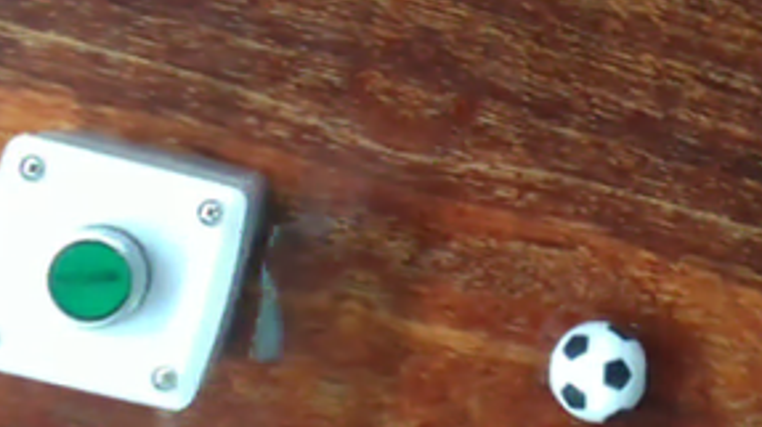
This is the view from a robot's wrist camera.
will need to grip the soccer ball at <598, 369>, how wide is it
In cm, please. Looks like 3.4 cm.
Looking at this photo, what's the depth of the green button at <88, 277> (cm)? Somewhere near 34.2 cm.
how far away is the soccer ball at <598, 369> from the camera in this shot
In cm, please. The depth is 41.4 cm.
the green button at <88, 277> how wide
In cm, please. Roughly 2.4 cm.
